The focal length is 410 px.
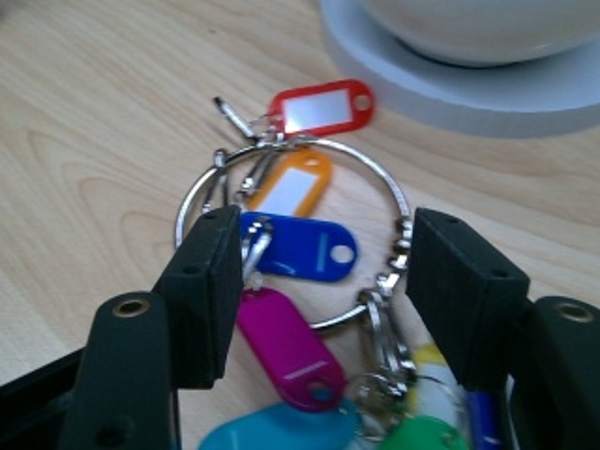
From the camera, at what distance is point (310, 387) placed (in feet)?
0.386

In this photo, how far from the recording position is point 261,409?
11.9 cm

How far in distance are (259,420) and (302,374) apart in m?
0.018

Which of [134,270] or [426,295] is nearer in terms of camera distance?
[426,295]

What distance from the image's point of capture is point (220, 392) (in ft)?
0.425

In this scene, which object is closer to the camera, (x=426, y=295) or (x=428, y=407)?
(x=426, y=295)

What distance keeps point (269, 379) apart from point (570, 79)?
6.76 inches

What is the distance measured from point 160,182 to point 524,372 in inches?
5.85

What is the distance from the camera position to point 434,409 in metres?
0.118

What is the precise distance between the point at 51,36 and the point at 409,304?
24.4 cm

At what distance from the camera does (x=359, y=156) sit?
0.551ft

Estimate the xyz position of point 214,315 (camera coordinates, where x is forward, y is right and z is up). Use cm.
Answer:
(7.5, -1.6, -1.7)

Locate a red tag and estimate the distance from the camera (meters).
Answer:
(321, 105), 0.179 meters

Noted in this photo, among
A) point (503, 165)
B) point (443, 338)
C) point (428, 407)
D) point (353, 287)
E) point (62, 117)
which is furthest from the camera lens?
point (62, 117)

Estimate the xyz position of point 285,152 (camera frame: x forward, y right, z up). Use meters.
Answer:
(0.175, -0.006, 0.031)

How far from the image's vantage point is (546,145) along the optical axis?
17.3 cm

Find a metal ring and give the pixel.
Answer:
(364,160)

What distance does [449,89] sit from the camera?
17.3 centimetres

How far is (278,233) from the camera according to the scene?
0.146 m
